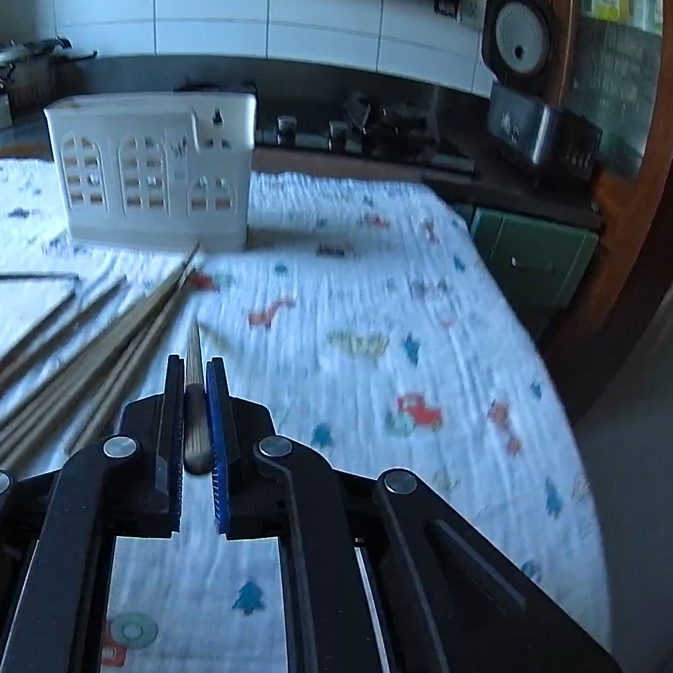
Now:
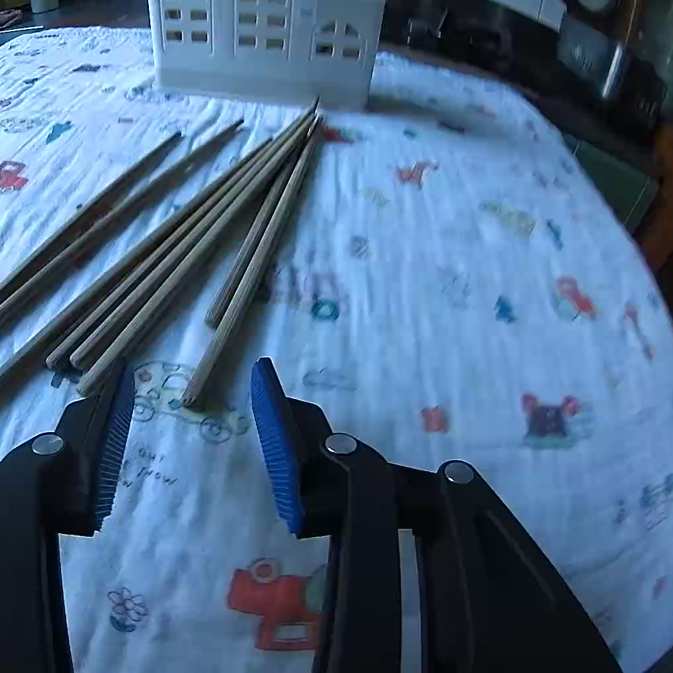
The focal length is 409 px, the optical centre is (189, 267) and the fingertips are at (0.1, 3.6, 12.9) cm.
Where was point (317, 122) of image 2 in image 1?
[189, 273]
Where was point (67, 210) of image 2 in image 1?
out of view
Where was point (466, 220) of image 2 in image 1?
[307, 353]
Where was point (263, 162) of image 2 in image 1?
[130, 321]
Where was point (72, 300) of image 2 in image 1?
out of view
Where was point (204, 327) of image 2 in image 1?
[64, 455]
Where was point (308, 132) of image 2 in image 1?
[178, 285]
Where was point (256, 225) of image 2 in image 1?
[110, 379]
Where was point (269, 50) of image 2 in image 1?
[153, 208]
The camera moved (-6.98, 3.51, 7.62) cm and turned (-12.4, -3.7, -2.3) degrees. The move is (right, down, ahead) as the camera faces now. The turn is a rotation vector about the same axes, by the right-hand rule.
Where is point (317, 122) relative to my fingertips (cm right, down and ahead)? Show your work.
Match in image 1: (189, 273)
Lens distortion: too large to triangulate
Depth ~ 27.6 cm
Right of the camera ~ 9.4 cm
Down from the camera ~ -10.6 cm
Offset = (right, down, depth) - fingertips = (9.4, -10.6, 27.6) - (0.1, 3.6, 12.9) = (9.3, -14.2, 14.7) cm
Is that point where the fingertips would close? no
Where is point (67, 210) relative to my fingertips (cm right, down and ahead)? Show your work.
Match in image 1: out of view, so can't triangulate
Depth ~ 22.4 cm
Right of the camera ~ -6.9 cm
Down from the camera ~ -3.2 cm
Offset = (right, down, depth) - fingertips = (-6.9, -3.2, 22.4) - (0.1, 3.6, 12.9) = (-7.0, -6.8, 9.5) cm
Is that point where the fingertips would close? no
